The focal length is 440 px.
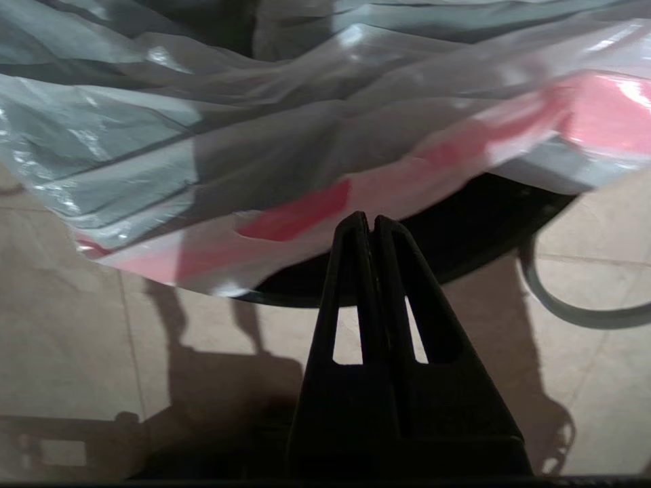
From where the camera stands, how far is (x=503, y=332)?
1.807ft

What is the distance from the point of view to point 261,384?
607mm

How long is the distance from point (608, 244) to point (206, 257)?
1.592ft

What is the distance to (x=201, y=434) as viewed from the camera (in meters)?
0.658

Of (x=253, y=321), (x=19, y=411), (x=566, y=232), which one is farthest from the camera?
(x=19, y=411)

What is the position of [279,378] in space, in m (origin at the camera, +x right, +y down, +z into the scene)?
(-0.063, 0.184, 0.600)

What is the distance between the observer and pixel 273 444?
550 millimetres

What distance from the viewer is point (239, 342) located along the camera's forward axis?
570 mm

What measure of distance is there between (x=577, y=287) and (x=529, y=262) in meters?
0.075

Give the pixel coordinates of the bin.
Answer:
[445, 251]

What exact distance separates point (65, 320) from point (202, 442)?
27.3 cm

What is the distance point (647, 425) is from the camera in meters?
0.635

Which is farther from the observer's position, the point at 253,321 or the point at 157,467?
the point at 157,467

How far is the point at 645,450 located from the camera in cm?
66.3

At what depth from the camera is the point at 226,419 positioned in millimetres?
643

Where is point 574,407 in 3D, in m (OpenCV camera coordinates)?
(0.360, 0.236, 0.618)

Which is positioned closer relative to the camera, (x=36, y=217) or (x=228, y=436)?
(x=36, y=217)

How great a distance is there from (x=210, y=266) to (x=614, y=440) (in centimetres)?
75.2
